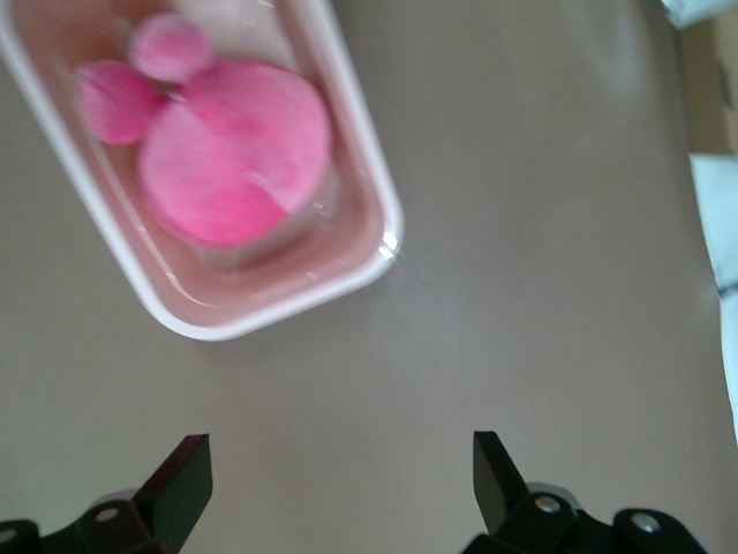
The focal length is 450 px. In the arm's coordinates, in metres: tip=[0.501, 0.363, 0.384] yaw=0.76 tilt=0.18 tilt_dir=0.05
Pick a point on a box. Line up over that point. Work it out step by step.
Box: at (370, 249)
Spot straight below the gripper: (317, 279)
Gap right in the picture ≈ 0.050 m
Gap up in the picture ≈ 0.026 m
Picture right, in the arm's axes = (cos(yaw), sin(yaw)) = (cos(0.76), sin(0.76)) = (0.725, 0.689)
Picture up, in the arm's axes = (-sin(yaw), cos(yaw)) = (-0.689, 0.725)
Move = gap right × picture right + gap up × picture up = 0.050 × (0.725, 0.689) + 0.026 × (-0.689, 0.725) = (0.018, 0.053) m
New position = tip + move = (0.501, 0.363) + (0.018, 0.053) = (0.519, 0.416) m
Distance to move = √(0.018² + 0.053²) = 0.056 m
Already lined up (within 0.02 m)? 0.056 ≥ 0.02, so no
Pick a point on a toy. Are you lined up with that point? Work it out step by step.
Toy: at (231, 150)
Spot straight below the gripper: (317, 279)
Gap right in the picture ≈ -0.064 m
Gap up in the picture ≈ 0.114 m
Picture right, in the arm's axes = (cos(yaw), sin(yaw)) = (cos(0.76), sin(0.76)) = (0.725, 0.689)
Picture up, in the arm's axes = (-sin(yaw), cos(yaw)) = (-0.689, 0.725)
Move = gap right × picture right + gap up × picture up = -0.064 × (0.725, 0.689) + 0.114 × (-0.689, 0.725) = (-0.125, 0.039) m
New position = tip + move = (0.501, 0.363) + (-0.125, 0.039) = (0.376, 0.402) m
Distance to move = √((-0.125)² + 0.039²) = 0.131 m
Lined up (within 0.02 m)? 0.131 ≥ 0.02, so no
